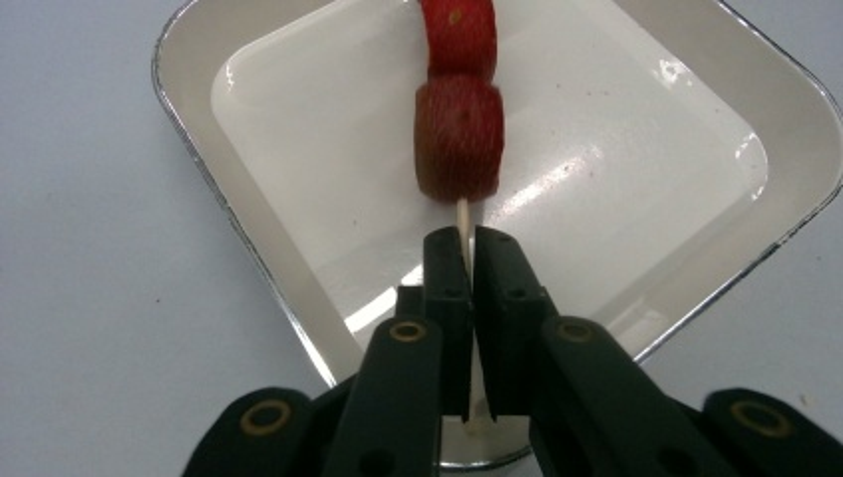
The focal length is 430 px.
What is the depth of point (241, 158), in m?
0.126
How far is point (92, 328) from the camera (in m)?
0.111
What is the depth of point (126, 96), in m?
0.136
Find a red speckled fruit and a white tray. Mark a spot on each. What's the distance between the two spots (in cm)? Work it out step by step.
Red speckled fruit: pixel (458, 132), depth: about 9.5 cm
White tray: pixel (674, 150), depth: about 12.9 cm
Gap in the image plane: about 6.8 cm
Depth gap = 12.9 - 9.5 = 3.4 cm
Straight-line distance = sqrt(gap in the image plane^2 + depth gap^2) = sqrt(6.8^2 + 3.4^2) = 7.6 cm
